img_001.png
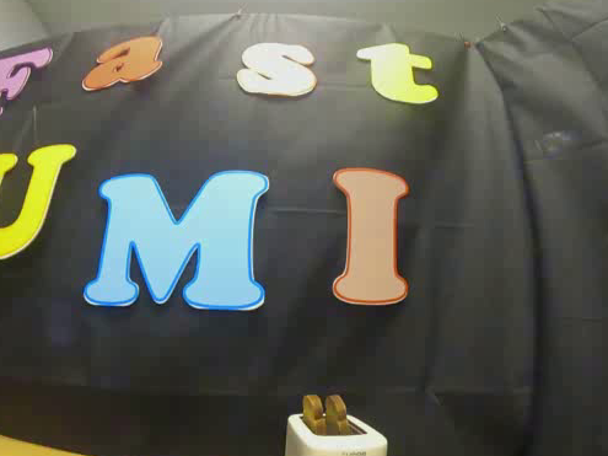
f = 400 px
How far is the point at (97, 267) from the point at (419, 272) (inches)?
Approx. 25.4 inches.
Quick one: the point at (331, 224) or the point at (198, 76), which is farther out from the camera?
The point at (198, 76).
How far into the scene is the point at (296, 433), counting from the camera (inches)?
Approx. 19.7 inches.
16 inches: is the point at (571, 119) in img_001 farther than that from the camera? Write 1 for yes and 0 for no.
1
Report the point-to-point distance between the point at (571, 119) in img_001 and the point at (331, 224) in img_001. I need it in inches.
Approx. 24.4 inches.
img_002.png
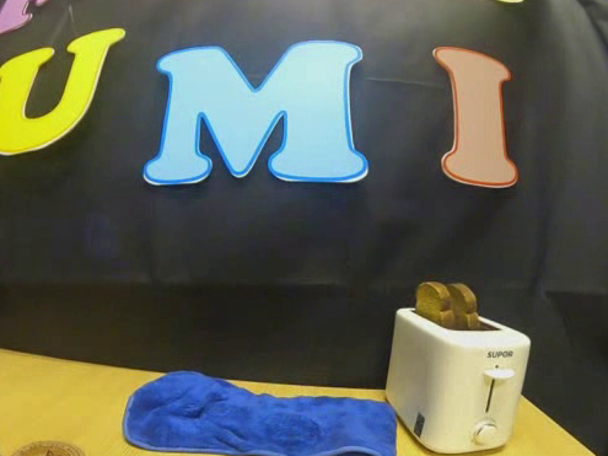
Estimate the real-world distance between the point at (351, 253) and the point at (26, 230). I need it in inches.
Approx. 23.5 inches.
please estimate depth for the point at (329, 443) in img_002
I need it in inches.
Approx. 14.1 inches.
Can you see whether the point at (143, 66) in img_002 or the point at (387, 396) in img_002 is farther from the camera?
The point at (143, 66) in img_002.
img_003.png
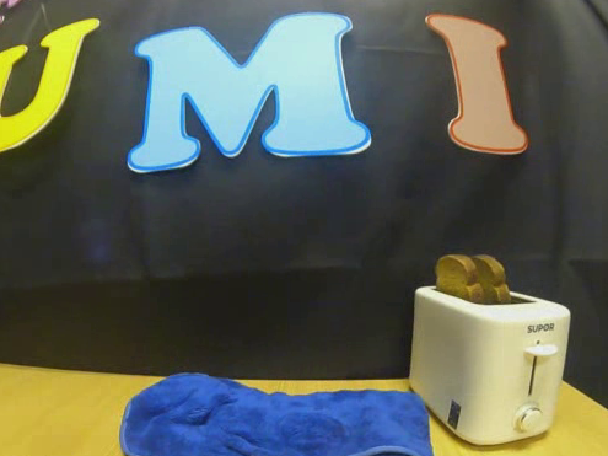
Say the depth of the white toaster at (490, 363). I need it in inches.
Approx. 12.8 inches.
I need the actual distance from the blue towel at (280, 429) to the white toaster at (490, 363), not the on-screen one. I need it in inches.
Approx. 9.0 inches.
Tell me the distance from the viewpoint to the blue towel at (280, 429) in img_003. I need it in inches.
Approx. 13.8 inches.
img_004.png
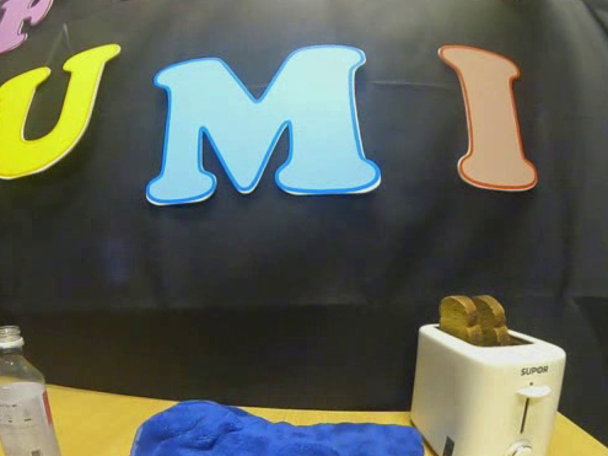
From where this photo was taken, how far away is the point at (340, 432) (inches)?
Approx. 16.2 inches.
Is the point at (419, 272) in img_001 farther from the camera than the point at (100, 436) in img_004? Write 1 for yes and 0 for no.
1
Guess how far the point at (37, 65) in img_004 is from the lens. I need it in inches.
Approx. 25.7 inches.
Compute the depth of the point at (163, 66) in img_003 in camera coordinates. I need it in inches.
Approx. 22.7 inches.
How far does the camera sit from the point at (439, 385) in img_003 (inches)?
Approx. 16.0 inches.
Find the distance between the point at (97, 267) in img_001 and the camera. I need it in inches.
Approx. 27.6 inches.
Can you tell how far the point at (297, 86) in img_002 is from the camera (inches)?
Approx. 24.8 inches.
